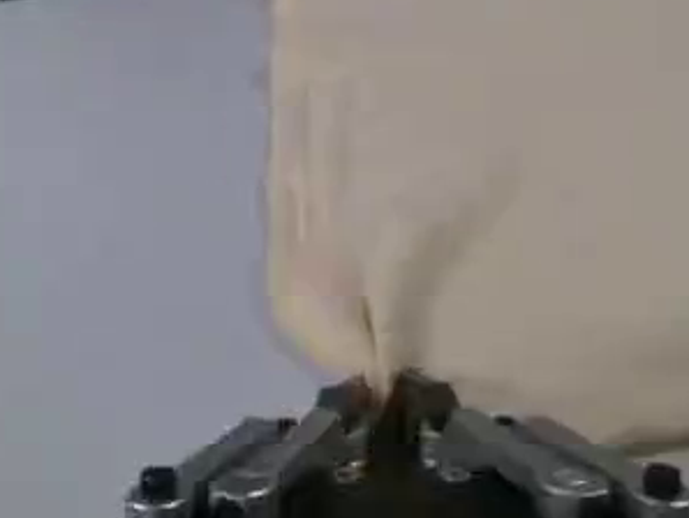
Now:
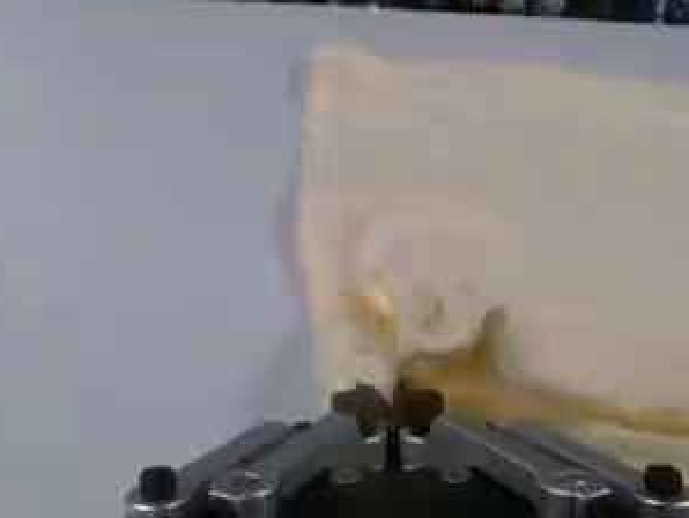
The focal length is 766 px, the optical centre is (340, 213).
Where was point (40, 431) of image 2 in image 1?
[92, 302]
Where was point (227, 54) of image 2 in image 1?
[198, 16]
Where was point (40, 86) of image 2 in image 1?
[46, 73]
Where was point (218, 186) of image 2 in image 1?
[203, 117]
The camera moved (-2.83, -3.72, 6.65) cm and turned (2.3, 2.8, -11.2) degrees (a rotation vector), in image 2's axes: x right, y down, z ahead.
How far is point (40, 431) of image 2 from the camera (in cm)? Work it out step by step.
Same point in image 1: (92, 302)
Lens distortion: small
With the camera's turn undone = (92, 302) rotated by (-2.3, -2.8, 11.2) degrees = (33, 280)
Shift in y = 280 - 431 = -151 px
Pixels from centre = 280 - 213 = 67 px
Depth = (focal length * move down - pixels from centre * move ahead) / shift = (766 * (-3.72) - 67 * 6.65) / (-151) = (-2849.52 - 445.55) / (-151) = -3295.07 / (-151) = 21.8 cm
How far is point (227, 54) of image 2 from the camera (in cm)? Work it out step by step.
Same point in image 1: (198, 16)
Lens distortion: small
With the camera's turn undone = (198, 16) rotated by (-2.3, -2.8, 11.2) degrees = (199, 19)
Shift in y = 19 - 54 = -35 px
Pixels from centre = 19 - 213 = -194 px
Depth = (focal length * move down - pixels from centre * move ahead) / shift = (766 * (-3.72) - (-194) * 6.65) / (-35) = (-2849.52 - (-1290.1)) / (-35) = -1559.42 / (-35) = 44.6 cm
